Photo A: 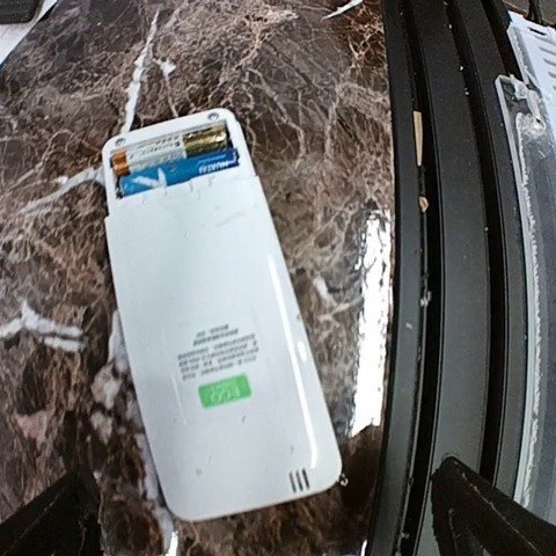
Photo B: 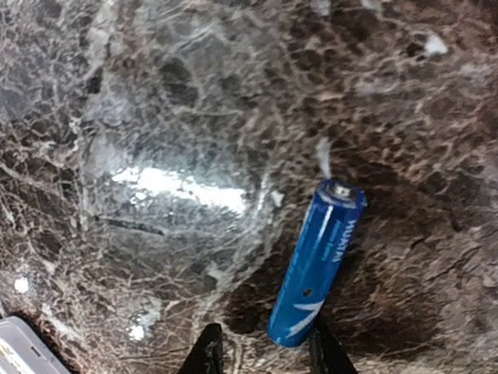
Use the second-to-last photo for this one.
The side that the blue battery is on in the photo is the left.
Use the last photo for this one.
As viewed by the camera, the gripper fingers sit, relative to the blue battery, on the left.
